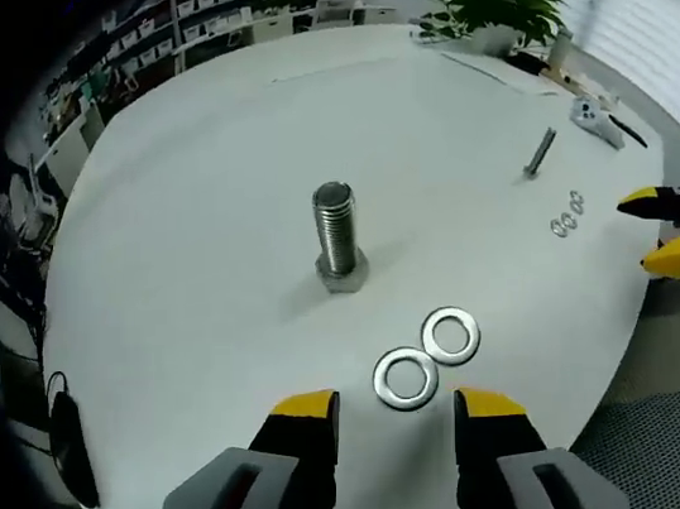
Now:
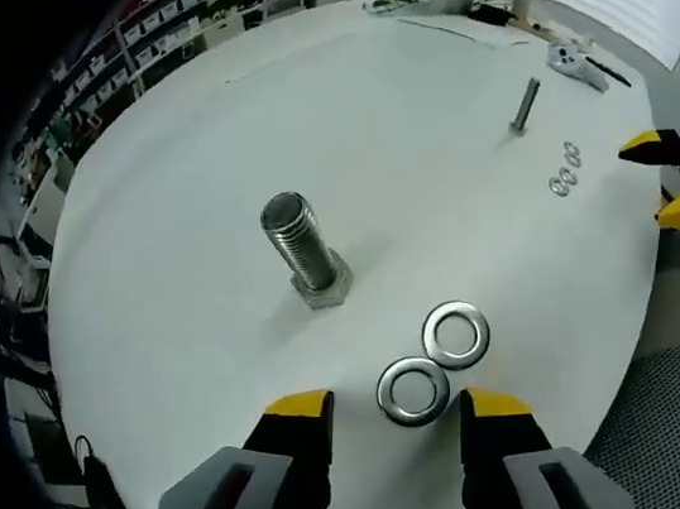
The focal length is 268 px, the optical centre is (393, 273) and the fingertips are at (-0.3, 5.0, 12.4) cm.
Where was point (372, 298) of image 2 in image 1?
[383, 292]
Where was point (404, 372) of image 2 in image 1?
[399, 360]
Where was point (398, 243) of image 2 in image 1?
[413, 250]
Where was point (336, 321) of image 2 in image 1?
[349, 306]
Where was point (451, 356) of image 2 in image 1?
[445, 354]
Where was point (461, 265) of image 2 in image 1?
[464, 279]
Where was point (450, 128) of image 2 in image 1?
[471, 161]
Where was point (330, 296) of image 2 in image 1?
[350, 281]
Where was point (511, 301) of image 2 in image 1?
[503, 320]
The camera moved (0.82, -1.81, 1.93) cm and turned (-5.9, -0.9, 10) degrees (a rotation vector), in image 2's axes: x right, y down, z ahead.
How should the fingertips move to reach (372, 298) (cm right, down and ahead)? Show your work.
In image 1: (383, 292)
Lens distortion: small
Without the rotation = (383, 292) rotated by (5.9, 0.9, -10) degrees = (388, 266)
Parallax in y = 266 - 298 = -32 px
Pixels from centre = 266 - 273 = -7 px
Depth = (focal length · move down - pixels from centre · move ahead) / parallax = (268 · (-1.81) - (-7) · 1.93) / (-32) = (-485.08 - (-13.51)) / (-32) = -471.57 / (-32) = 14.7 cm
Right of the camera = (x - centre x) · depth / focal length = (372 - 393) · 14.7 / 268 = -1.2 cm
Down from the camera = (y - centre y) · depth / focal length = (298 - 273) · 14.7 / 268 = 1.4 cm
Offset = (right, down, depth) - fingertips = (-1.2, 1.4, 14.7) - (-0.3, 5.0, 12.4) = (-0.9, -3.6, 2.3) cm
Would the fingertips close on that exact spot? no
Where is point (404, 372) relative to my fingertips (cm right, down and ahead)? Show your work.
In image 1: (399, 360)
Lens distortion: small
Without the rotation = (399, 360) rotated by (5.9, 0.9, -10) degrees = (415, 328)
Parallax in y = 328 - 372 = -44 px
Pixels from centre = 328 - 273 = 55 px
Depth = (focal length · move down - pixels from centre · move ahead) / parallax = (268 · (-1.81) - 55 · 1.93) / (-44) = (-485.08 - 106.15) / (-44) = -591.23 / (-44) = 13.4 cm
Right of the camera ≈ 0.5 cm
Down from the camera ≈ 5.2 cm
Offset = (right, down, depth) - fingertips = (0.5, 5.2, 13.4) - (-0.3, 5.0, 12.4) = (0.8, 0.2, 1.0) cm
Would the fingertips close on that exact spot? maybe
